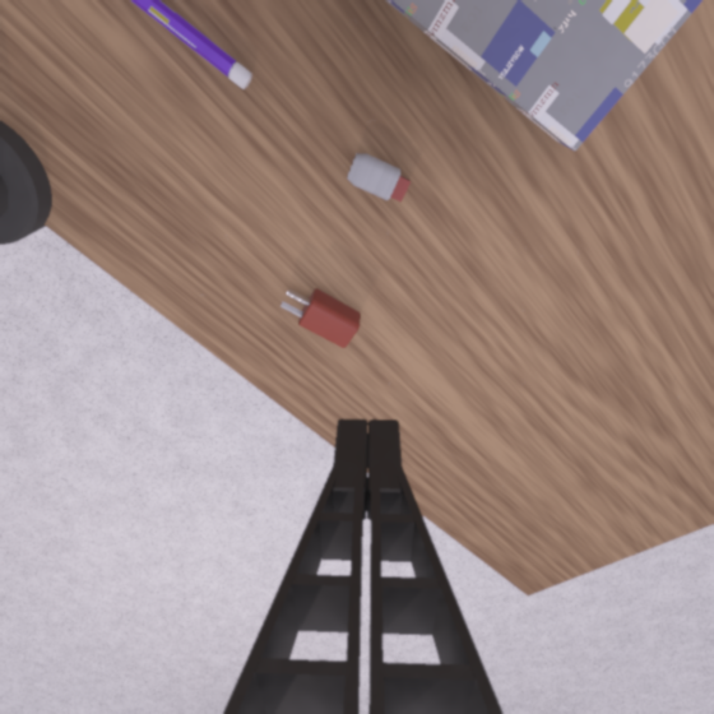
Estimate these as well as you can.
Prompt: how far forward along the tool axis is the plug at column 327, row 316 relative to the finger tips
Answer in mm.
Response: Approximately 225 millimeters.

Prompt: To center the gripper on the pencil at column 195, row 41, go left or right?
Response: Left.

Prompt: How long is a straight line from the fingertips to the plug at column 378, row 177 in mm?
Response: Approximately 238 millimeters.

Prompt: is pixel column 279, row 47 on the gripper's right side
Write 1 for yes and 0 for no.
Response: 0

